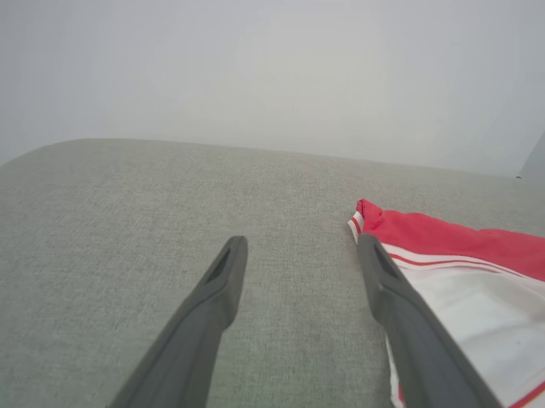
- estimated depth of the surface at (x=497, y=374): 14 cm
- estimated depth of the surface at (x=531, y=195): 32 cm
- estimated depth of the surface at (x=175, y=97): 58 cm
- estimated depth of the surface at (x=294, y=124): 59 cm
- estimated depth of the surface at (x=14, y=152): 67 cm
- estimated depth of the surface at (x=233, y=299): 9 cm
